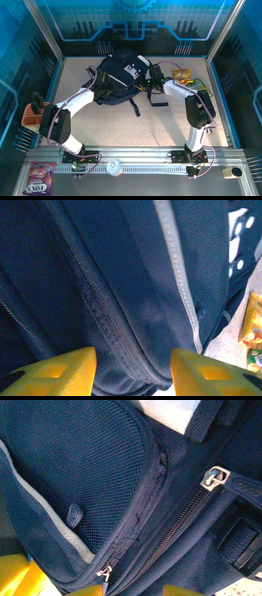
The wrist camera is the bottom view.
From the jaws, how far left or right is the bag @ (82, 471)? In cm, please.
Left by 3.2 centimeters

Which one, up or down in the camera frame, makes the tool point straight at the bag @ (82, 471)?
Up

How far is the bag @ (82, 471) from me, looking through this camera? In cm, please.
About 12.9 centimeters

